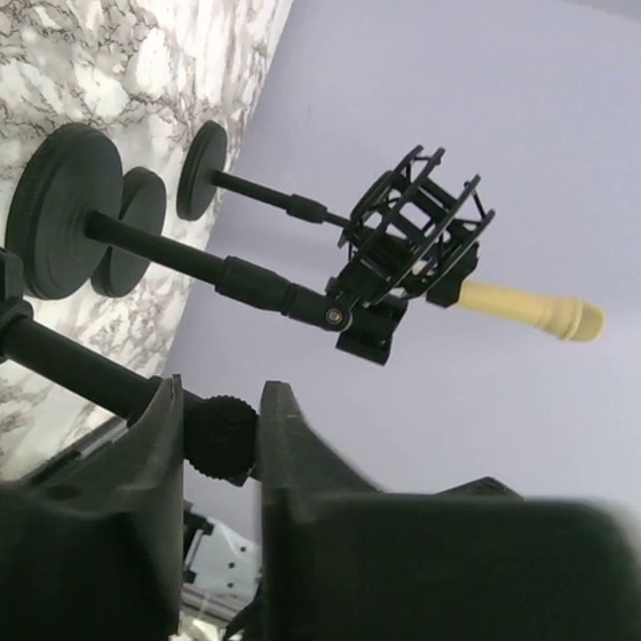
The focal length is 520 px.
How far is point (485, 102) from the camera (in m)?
0.755
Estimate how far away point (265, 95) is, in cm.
78.1
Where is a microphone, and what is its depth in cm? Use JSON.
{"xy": [569, 319], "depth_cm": 55.2}
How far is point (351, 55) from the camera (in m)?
0.766
